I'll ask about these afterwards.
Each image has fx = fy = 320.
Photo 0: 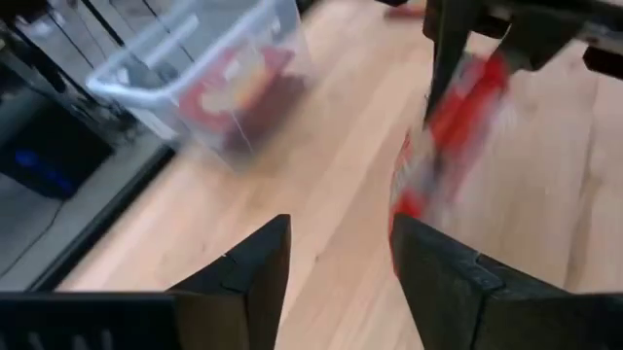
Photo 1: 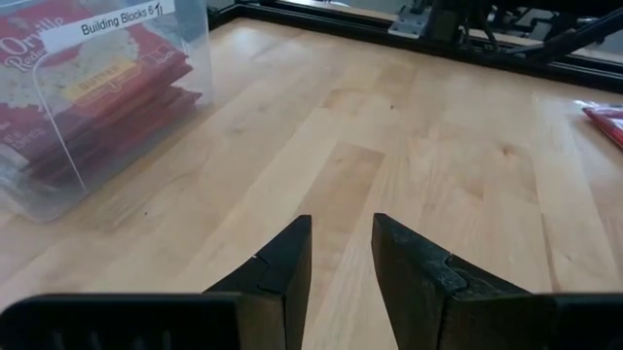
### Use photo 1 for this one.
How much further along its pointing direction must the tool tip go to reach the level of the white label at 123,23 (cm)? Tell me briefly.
The white label at 123,23: 15cm.

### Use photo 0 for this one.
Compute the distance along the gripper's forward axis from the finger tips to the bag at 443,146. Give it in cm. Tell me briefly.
9cm more.

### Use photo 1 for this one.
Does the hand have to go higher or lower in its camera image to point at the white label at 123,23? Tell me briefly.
Direction: up.

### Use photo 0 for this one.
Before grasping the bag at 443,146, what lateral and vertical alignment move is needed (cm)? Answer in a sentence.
Move the gripper 7cm to the right and 1cm up.

